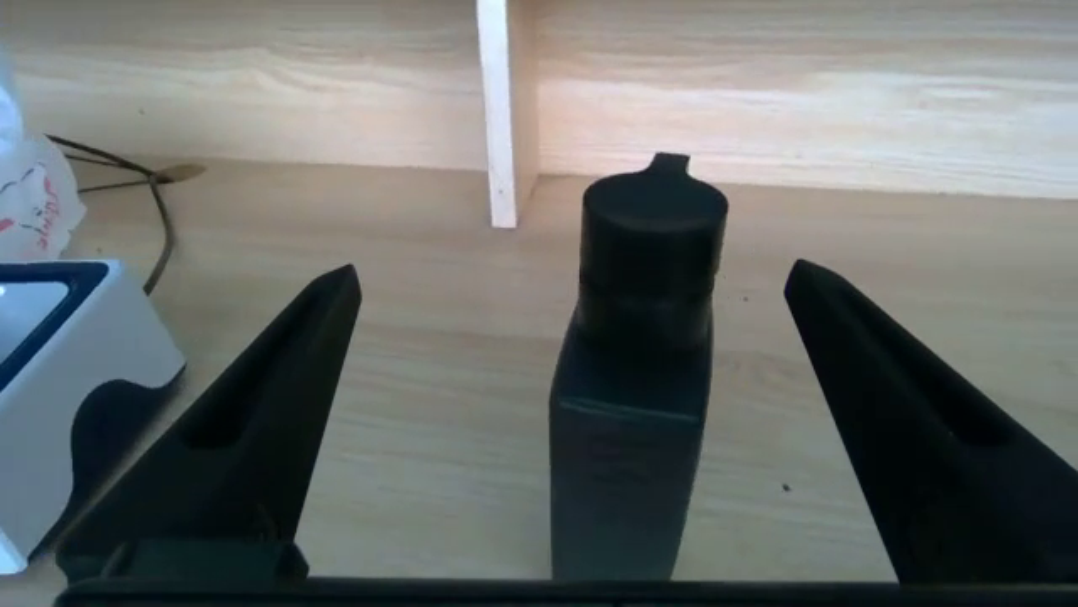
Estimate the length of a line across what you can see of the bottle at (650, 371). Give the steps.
Actual size ≈ 3.3 cm
Edge pixels: (560, 358), (710, 380)
Apparent size = √((710 − 560)² + (380 − 358)²) = 152 px
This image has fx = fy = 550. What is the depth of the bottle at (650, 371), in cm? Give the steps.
Depth = focal length × actual size / apparent size = 550 × 3.3 / 152 = 11.9 cm
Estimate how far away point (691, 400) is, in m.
0.116
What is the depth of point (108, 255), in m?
0.392
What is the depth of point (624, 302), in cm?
11.6
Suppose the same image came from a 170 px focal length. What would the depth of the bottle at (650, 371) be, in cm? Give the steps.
Depth = focal length × actual size / apparent size = 170 × 3.3 / 152 = 3.7 cm
